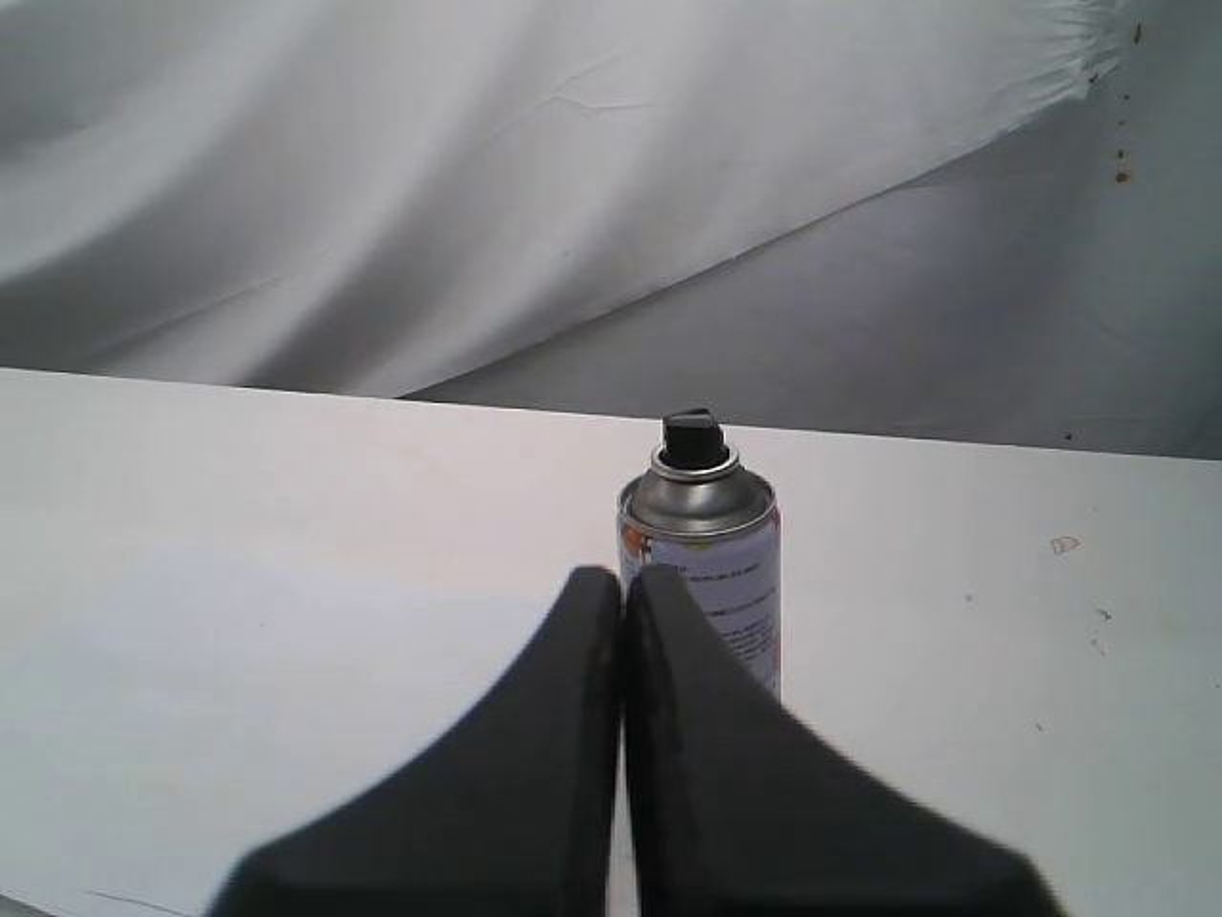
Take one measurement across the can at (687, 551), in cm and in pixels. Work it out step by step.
Physical size ≈ 5.7 cm
Opposite edges: (619, 551), (779, 551)
Apparent size = 779 − 619 = 160 px
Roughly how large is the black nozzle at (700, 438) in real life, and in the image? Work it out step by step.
Physical size ≈ 2.1 cm
Opposite edges: (664, 448), (722, 433)
Apparent size = √((722 − 664)² + (448 − 433)²) = 60 px
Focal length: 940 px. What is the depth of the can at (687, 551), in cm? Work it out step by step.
Distance = focal length × physical size / apparent size = 940 × 5.7 / 160 = 33.5 cm
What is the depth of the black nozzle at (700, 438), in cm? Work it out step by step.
Distance = focal length × physical size / apparent size = 940 × 2.1 / 60 = 32.9 cm
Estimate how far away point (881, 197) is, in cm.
90.8
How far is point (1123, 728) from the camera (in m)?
0.407
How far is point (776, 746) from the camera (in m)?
0.075
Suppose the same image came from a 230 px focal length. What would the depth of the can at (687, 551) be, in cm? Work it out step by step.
Distance = focal length × physical size / apparent size = 230 × 5.7 / 160 = 8.2 cm
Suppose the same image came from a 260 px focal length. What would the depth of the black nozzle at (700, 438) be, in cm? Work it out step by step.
Distance = focal length × physical size / apparent size = 260 × 2.1 / 60 = 9.1 cm
